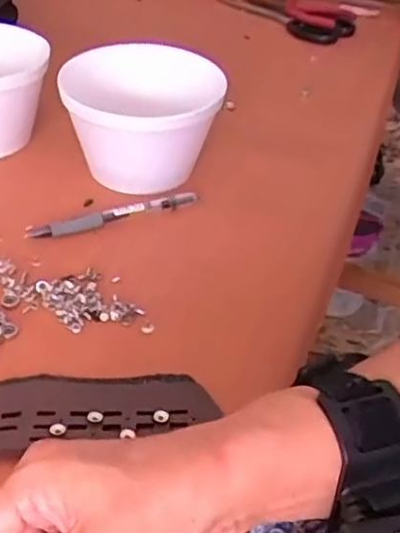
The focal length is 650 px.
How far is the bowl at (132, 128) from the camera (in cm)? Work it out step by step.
Endpoints: (57, 88), (227, 88)
Physical size ≈ 13.6 cm
Size in the image = 227 - 57 = 170 px
Distance = focal length * physical size / size in the image = 650 * 13.6 / 170 = 52.0 cm
